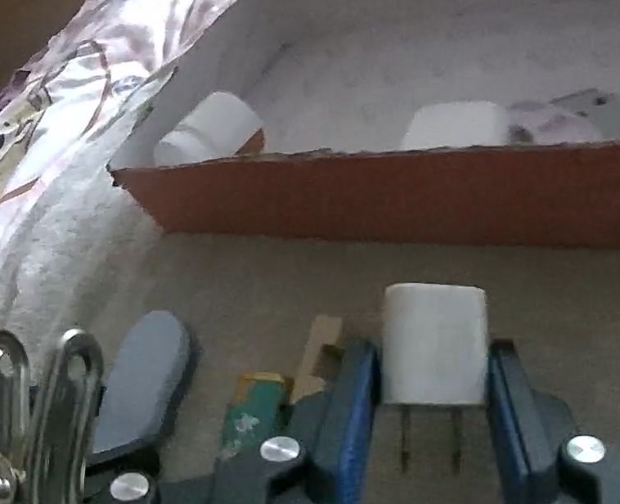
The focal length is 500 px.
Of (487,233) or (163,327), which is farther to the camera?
(163,327)

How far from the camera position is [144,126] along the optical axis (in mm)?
253

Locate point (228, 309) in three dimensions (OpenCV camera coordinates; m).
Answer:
(-0.035, 0.024, 0.208)

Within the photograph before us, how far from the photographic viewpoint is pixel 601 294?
5.21 inches

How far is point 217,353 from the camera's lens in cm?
19.7

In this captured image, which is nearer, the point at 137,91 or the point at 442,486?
the point at 442,486

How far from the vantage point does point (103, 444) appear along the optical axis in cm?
17.5

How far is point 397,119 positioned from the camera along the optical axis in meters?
0.22

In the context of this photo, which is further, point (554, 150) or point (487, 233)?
point (487, 233)

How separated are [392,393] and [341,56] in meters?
0.23

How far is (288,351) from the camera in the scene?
0.18 m

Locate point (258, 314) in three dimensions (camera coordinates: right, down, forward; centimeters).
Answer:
(-2.1, 2.5, 19.8)

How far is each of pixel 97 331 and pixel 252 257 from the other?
0.331 feet

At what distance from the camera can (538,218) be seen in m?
0.14

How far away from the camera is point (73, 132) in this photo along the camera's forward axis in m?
0.48

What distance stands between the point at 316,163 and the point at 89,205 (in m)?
0.22

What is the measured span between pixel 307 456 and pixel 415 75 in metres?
0.21

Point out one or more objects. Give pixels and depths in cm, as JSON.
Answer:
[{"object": "white plug adapter", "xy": [436, 346], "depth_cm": 10.7}]
